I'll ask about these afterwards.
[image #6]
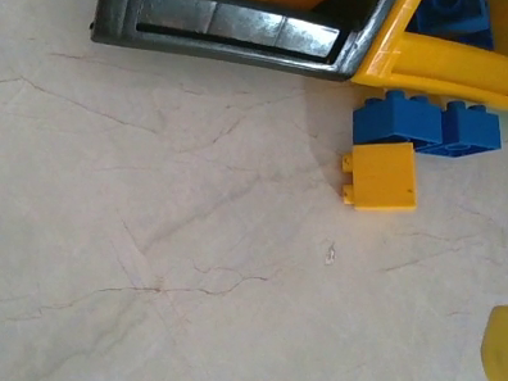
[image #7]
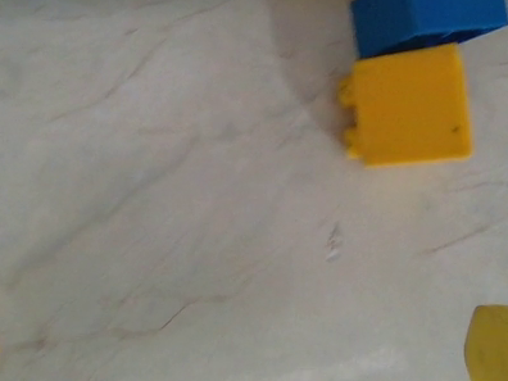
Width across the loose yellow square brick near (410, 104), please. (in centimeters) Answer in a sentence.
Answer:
My estimate is 3.1 cm.
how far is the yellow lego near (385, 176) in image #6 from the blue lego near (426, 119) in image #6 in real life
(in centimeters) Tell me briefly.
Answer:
Looks like 3.7 cm.
